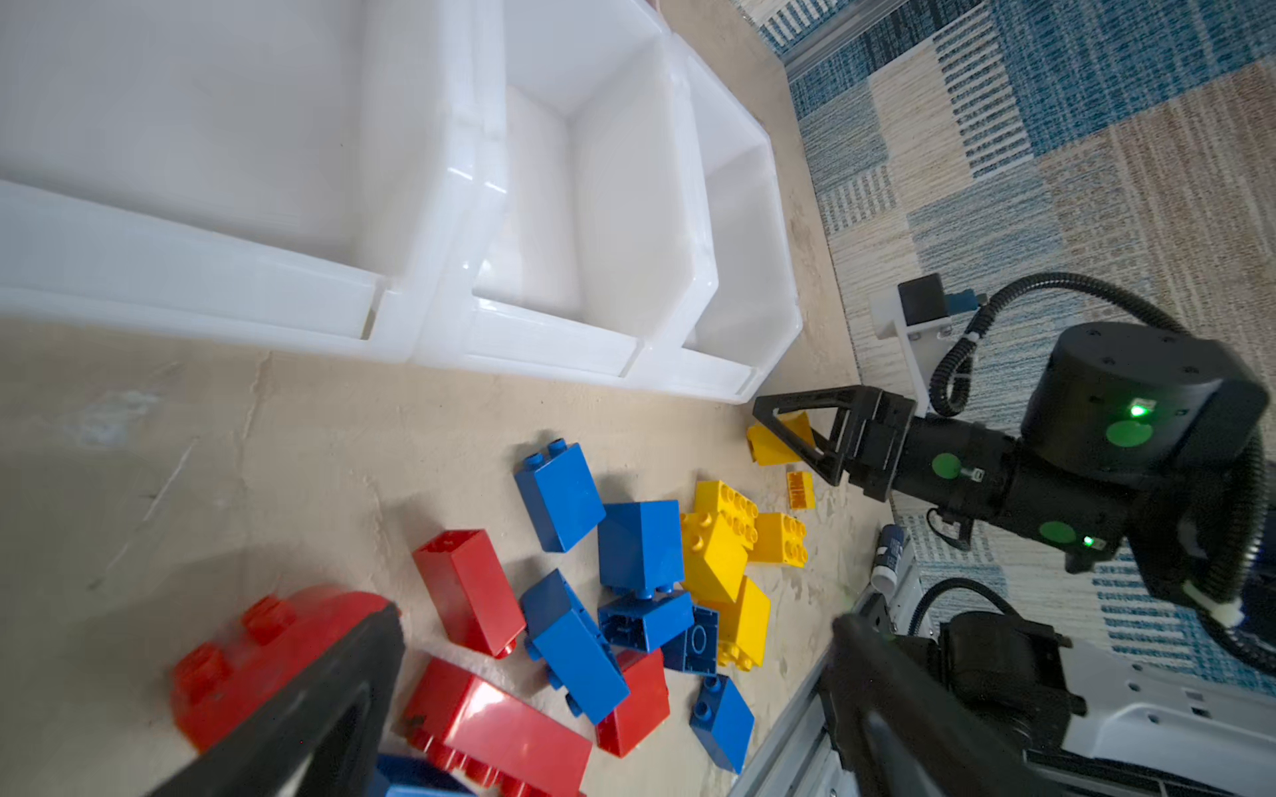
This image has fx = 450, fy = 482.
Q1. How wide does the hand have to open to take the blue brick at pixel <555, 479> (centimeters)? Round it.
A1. Around 3 cm.

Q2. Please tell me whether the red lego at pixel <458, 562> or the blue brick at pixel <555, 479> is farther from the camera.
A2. The blue brick.

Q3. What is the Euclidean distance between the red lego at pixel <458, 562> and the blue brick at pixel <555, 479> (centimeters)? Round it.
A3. Around 6 cm.

